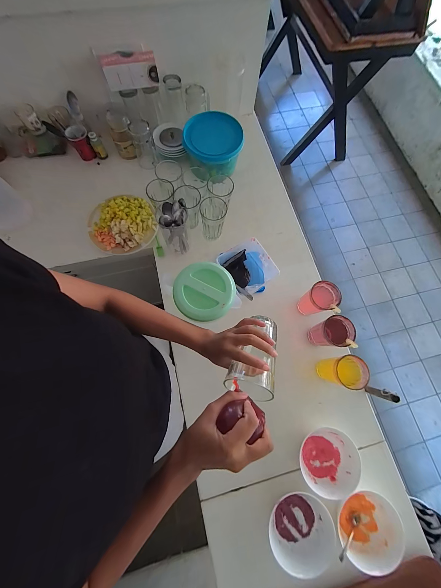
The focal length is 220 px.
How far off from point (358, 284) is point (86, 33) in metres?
1.84

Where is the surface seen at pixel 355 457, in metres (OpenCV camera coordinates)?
(0.339, 0.410, 0.556)

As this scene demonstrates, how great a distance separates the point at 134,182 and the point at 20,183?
0.38 m

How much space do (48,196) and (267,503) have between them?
1.11 meters

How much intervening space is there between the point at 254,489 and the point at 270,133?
258.7cm

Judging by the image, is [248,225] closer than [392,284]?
Yes

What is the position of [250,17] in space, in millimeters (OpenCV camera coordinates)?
(86, -792, 635)

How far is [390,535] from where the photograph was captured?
52.5cm

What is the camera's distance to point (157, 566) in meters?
1.08

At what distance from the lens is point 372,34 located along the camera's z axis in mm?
1161

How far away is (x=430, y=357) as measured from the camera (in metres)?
1.52

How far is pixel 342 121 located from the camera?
1.72 meters

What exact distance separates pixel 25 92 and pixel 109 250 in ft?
1.65

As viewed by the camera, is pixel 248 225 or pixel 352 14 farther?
pixel 352 14

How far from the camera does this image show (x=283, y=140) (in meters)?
2.07

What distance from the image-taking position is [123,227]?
68.0 centimetres

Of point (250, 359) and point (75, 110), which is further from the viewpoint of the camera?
point (75, 110)

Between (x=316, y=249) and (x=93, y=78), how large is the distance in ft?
5.27

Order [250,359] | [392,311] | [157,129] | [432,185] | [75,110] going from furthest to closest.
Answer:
[432,185]
[392,311]
[157,129]
[75,110]
[250,359]

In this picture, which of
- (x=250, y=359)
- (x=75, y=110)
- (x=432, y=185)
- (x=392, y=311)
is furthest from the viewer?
(x=432, y=185)

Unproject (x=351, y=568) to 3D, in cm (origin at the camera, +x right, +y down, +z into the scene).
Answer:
(29.2, 61.1, 49.3)

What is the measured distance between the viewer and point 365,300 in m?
1.60

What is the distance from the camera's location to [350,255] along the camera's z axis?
1.72 metres
